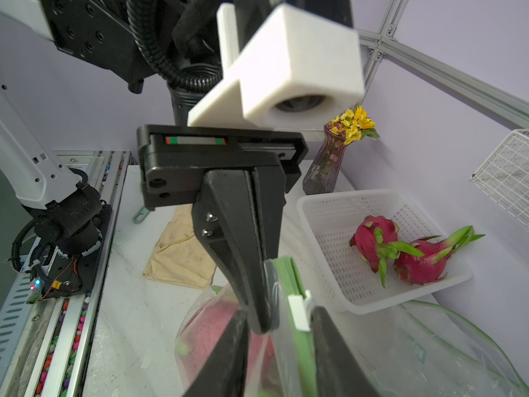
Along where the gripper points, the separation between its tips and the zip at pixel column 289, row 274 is 1.3 centimetres.
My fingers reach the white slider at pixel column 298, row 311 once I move 0.8 centimetres to the right, 0.7 centimetres up and 0.0 centimetres back.
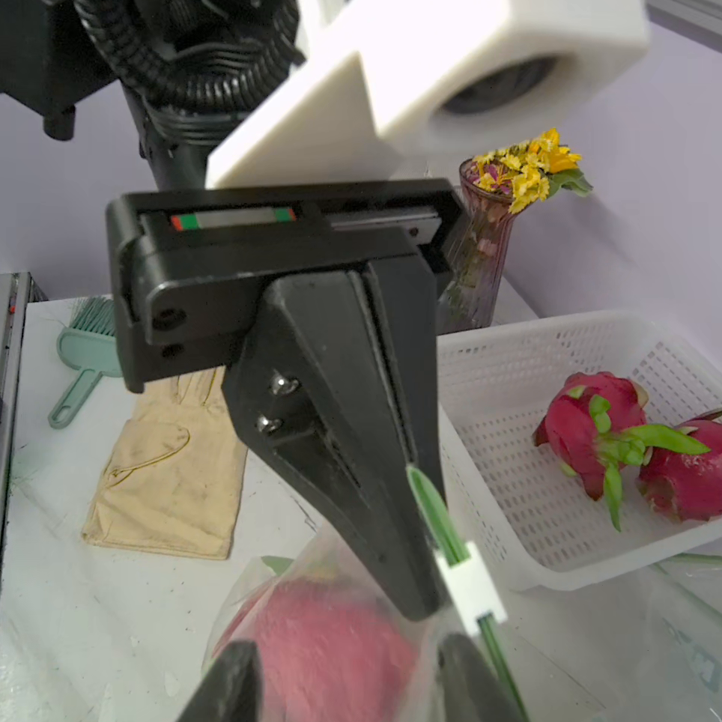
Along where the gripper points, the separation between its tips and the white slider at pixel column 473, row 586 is 0.7 centimetres.
